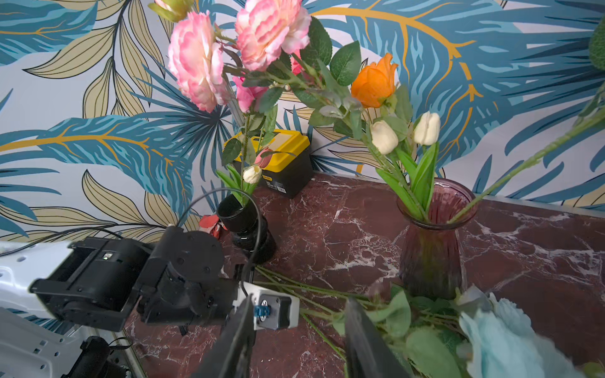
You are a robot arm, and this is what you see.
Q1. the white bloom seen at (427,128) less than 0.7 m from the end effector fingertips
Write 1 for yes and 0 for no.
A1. 1

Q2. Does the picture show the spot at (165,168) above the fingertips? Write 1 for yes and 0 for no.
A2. 1

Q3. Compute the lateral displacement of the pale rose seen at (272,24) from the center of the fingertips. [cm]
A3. 2.2 cm to the left

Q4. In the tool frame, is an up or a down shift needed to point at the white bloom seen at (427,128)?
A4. up

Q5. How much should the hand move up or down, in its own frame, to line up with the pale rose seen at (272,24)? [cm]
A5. 12.0 cm up

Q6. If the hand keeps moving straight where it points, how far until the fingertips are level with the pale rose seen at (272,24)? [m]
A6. roughly 0.144 m

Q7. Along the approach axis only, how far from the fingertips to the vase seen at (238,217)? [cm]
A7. roughly 35.1 cm

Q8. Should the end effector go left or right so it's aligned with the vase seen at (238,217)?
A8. left

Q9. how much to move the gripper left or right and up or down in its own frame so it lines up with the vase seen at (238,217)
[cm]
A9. 14.1 cm to the left, then 19.5 cm down

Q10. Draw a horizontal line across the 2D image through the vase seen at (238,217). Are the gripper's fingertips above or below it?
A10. below

